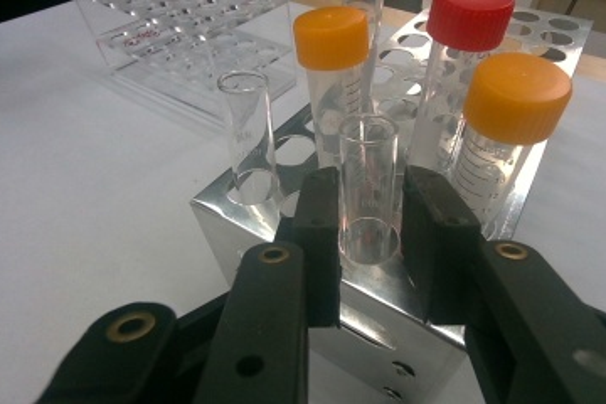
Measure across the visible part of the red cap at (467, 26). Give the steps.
Real size: about 2.0 cm
Edge pixels: (428, 26), (507, 26)
Size in pixels = 507 - 428 = 79 px
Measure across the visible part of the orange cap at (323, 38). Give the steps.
Real size: about 2.0 cm
Edge pixels: (295, 38), (367, 38)
Size in pixels = 367 - 295 = 72 px
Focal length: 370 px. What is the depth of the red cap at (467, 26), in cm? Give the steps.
Distance = focal length * real size / size in pixels = 370 * 2.0 / 79 = 9.4 cm
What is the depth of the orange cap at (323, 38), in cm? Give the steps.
Distance = focal length * real size / size in pixels = 370 * 2.0 / 72 = 10.3 cm
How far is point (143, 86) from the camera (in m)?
0.318
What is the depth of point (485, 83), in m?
0.080
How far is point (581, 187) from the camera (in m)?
0.239
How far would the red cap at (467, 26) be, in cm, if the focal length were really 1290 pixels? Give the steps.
Distance = focal length * real size / size in pixels = 1290 * 2.0 / 79 = 32.7 cm
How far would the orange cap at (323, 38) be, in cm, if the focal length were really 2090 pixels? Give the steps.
Distance = focal length * real size / size in pixels = 2090 * 2.0 / 72 = 58.1 cm
